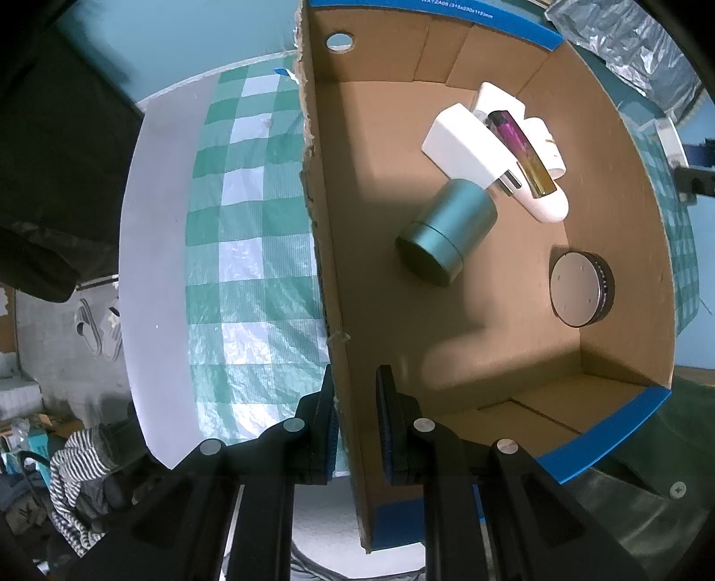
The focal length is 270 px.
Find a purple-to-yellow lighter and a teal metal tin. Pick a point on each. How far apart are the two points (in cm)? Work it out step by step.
Purple-to-yellow lighter: at (523, 151), depth ≈ 15.8 cm
Teal metal tin: at (447, 235), depth ≈ 14.5 cm
Offset across the image ≈ 10.9 cm
Depth offset = 15.8 - 14.5 = 1.3 cm
Total distance = √(offset across the image² + depth offset²) = √(10.9² + 1.3²) = 11.0 cm
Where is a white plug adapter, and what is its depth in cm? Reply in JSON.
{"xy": [464, 148], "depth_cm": 14.9}
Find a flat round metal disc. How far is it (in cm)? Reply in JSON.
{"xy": [578, 288], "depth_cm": 15.6}
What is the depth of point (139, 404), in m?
0.17
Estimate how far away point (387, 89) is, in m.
0.19
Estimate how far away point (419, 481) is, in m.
0.07
